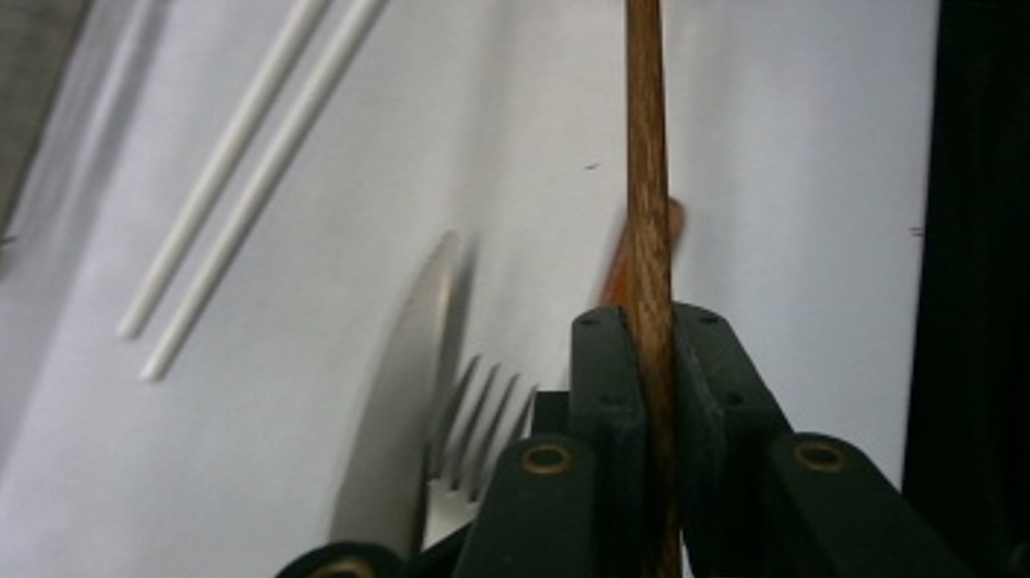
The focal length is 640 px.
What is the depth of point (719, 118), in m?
0.193
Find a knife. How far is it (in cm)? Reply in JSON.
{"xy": [380, 512], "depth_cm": 16.0}
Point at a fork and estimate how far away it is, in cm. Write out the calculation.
Position in the image: (477, 427)
Edge pixels: (423, 543), (505, 379)
Apparent size = √((505 - 423)² + (543 - 379)²) = 183 px
True size ≈ 4.7 cm
Depth = focal length × true size / apparent size = 640 × 4.7 / 183 = 16.4 cm
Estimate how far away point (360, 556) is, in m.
0.059
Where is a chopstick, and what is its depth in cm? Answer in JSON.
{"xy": [281, 156], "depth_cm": 18.9}
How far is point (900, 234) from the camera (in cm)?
18.4
